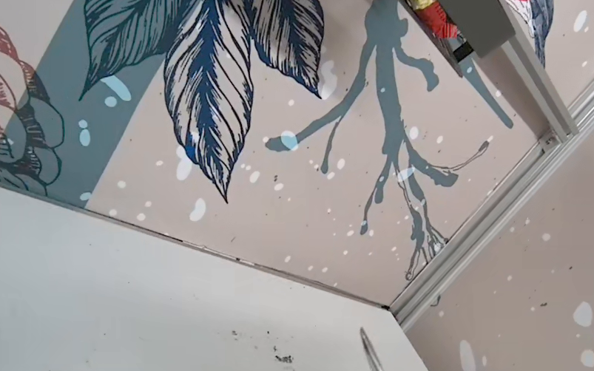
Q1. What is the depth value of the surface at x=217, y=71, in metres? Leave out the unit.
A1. 0.544

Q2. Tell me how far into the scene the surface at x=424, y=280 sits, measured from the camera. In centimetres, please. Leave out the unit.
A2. 87.7

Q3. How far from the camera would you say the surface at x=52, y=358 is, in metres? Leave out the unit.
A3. 0.357

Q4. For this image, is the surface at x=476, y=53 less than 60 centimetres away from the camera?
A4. Yes

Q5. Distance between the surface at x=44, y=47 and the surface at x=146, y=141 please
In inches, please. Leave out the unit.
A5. 4.6

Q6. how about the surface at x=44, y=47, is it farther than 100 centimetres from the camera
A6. No

